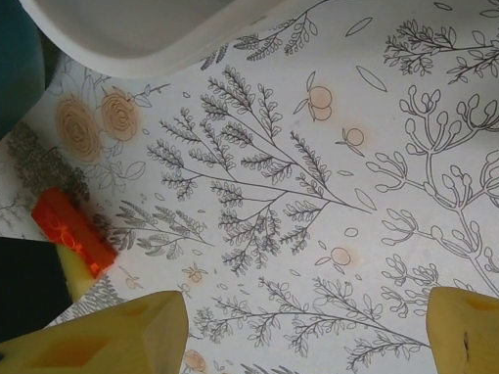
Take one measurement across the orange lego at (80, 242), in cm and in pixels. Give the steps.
Real size ≈ 6.2 cm
Edges: (40, 196), (104, 269)
Size in pixels = √((104 − 40)² + (269 − 196)²) = 97 px
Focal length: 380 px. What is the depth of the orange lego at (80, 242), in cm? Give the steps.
Depth = focal length × real size ÷ size in pixels = 380 × 6.2 ÷ 97 = 24.3 cm
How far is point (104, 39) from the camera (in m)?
0.11
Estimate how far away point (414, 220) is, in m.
0.15
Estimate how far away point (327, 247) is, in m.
0.17
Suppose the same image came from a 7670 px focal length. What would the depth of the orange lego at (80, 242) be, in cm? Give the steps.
Depth = focal length × real size ÷ size in pixels = 7670 × 6.2 ÷ 97 = 490.2 cm
